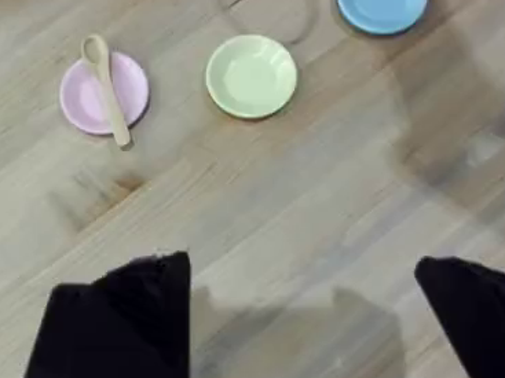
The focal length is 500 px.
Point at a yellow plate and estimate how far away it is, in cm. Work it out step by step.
Pixel: (252, 65)
Edge pixels: (207, 76), (296, 76)
Apparent size = 296 - 207 = 89 px
Real size: about 7.8 cm
Distance = focal length * real size / apparent size = 500 * 7.8 / 89 = 43.8 cm
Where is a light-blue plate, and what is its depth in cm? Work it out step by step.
Pixel: (383, 6)
Edge pixels: (340, 7), (425, 7)
Apparent size = 425 - 340 = 85 px
Real size: about 7.5 cm
Distance = focal length * real size / apparent size = 500 * 7.5 / 85 = 44.1 cm
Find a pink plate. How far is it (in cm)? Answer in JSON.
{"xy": [80, 90], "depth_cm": 45.1}
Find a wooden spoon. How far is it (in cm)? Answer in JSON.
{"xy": [95, 50], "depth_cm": 46.2}
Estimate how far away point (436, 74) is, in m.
0.441
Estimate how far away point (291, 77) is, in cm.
43.8
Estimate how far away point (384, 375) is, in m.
0.392
